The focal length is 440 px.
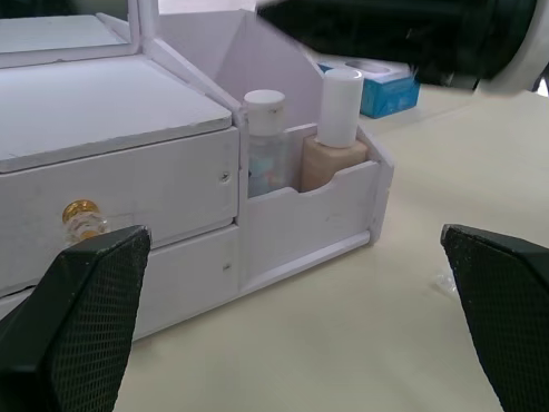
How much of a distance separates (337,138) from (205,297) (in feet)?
0.42

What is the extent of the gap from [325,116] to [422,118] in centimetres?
31.0

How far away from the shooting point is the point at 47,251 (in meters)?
0.17

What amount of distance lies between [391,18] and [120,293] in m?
0.14

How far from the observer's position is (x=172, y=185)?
194 mm

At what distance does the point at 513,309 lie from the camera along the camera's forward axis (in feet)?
0.25

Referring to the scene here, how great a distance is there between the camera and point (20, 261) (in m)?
0.17

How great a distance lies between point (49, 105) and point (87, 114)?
0.02m

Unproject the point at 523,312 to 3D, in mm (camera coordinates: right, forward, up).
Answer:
(42, 75, -18)

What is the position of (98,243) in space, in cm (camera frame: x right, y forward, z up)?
(-3.3, 8.1, -0.7)

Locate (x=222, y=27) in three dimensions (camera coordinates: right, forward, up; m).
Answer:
(-0.042, 0.343, 0.142)

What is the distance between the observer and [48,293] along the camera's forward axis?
0.216ft

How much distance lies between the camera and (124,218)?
0.613 ft

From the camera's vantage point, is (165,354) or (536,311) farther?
(165,354)

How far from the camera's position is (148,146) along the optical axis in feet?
0.59

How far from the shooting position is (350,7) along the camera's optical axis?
14.9 cm

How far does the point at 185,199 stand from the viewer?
7.94 inches

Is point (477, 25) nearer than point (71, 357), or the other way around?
point (71, 357)

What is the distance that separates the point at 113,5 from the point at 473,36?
0.21 meters

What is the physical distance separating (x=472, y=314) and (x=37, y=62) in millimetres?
258

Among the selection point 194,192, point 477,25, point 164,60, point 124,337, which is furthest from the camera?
point 164,60

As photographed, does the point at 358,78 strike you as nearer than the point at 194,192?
No

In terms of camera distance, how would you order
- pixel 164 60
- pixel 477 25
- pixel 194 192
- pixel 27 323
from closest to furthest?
pixel 27 323, pixel 477 25, pixel 194 192, pixel 164 60
